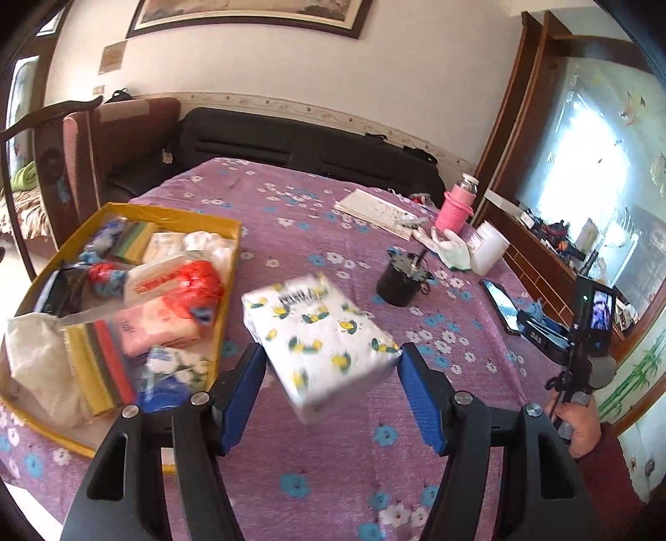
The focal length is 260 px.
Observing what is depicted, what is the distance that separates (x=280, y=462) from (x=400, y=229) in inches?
21.02

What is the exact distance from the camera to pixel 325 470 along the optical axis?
0.161 m

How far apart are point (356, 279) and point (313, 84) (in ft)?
5.376

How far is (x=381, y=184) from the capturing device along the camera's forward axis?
1.532 metres

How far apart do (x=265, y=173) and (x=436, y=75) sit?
1.613 m

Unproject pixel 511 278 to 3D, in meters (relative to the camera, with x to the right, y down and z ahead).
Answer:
(0.440, -0.004, 0.517)

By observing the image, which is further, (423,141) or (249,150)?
(423,141)

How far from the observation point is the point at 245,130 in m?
1.325

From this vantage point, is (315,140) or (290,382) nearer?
(290,382)

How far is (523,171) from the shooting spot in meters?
1.191

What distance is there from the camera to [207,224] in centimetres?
32.6

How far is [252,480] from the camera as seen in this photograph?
139 millimetres

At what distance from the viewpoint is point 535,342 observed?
0.232 m

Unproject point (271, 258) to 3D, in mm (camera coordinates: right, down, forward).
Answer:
(-86, -30, 359)

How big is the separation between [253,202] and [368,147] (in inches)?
49.16

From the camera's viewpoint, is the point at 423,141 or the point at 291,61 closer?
the point at 291,61

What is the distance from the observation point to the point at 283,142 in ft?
4.531

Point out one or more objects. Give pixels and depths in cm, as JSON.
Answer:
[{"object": "yellow tray", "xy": [233, 227], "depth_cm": 33.5}]
